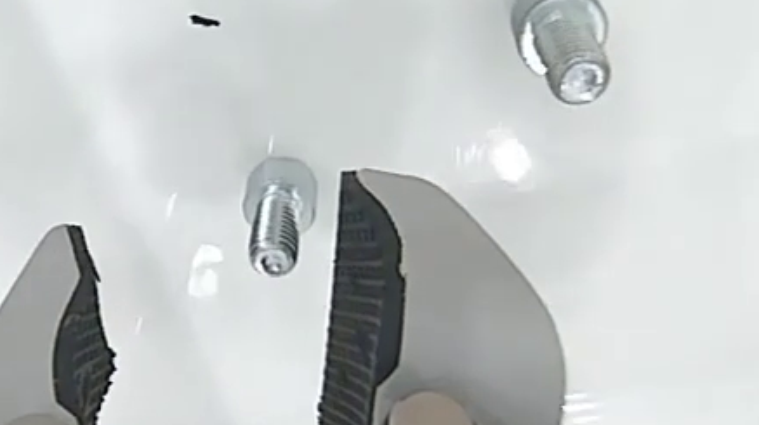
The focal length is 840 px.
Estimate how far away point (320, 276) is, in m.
0.158
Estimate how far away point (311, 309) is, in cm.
16.5
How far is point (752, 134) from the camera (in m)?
0.130
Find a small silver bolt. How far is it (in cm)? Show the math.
Position in the image: (558, 19)
Endpoints: (517, 43), (606, 37)
Size in the image = √((606 - 517)² + (43 - 37)²) = 89 px
True size ≈ 1.2 cm
Distance = focal length · true size / size in the image = 840 · 1.2 / 89 = 11.3 cm
